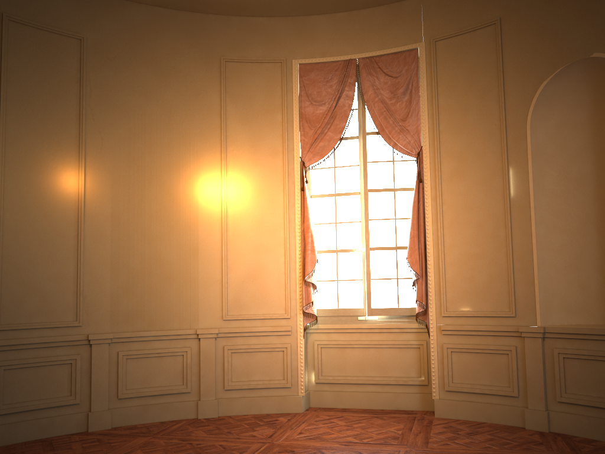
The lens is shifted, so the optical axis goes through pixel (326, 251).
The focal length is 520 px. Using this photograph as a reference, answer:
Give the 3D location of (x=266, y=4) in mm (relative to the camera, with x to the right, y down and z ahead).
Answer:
(-631, -2597, 5516)

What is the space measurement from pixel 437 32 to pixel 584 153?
6.19 feet

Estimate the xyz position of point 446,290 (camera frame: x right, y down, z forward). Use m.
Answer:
(1.17, 0.38, 5.12)

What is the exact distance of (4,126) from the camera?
4.62m

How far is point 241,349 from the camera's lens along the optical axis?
5425mm

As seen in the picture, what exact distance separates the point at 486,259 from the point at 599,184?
3.89 ft

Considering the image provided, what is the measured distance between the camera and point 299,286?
5.52m

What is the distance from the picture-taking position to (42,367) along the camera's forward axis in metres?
4.70

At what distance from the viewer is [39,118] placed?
15.9 ft

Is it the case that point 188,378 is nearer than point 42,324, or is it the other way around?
point 42,324

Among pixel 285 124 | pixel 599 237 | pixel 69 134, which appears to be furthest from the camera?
pixel 285 124

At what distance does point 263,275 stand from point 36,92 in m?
2.73

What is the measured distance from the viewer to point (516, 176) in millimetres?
4798

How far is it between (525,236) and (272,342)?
2710 mm

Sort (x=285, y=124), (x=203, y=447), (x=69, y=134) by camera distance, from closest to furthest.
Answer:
(x=203, y=447), (x=69, y=134), (x=285, y=124)

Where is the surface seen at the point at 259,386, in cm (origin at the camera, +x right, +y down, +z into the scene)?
(-69, 139, 540)

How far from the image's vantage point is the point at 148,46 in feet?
17.8

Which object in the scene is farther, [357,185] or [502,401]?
[357,185]

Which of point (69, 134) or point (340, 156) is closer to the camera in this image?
point (69, 134)

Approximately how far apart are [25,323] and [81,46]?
2.69 m

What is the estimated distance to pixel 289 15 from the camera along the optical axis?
5749mm

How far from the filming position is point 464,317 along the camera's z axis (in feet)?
16.5

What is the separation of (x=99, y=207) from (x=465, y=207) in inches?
140
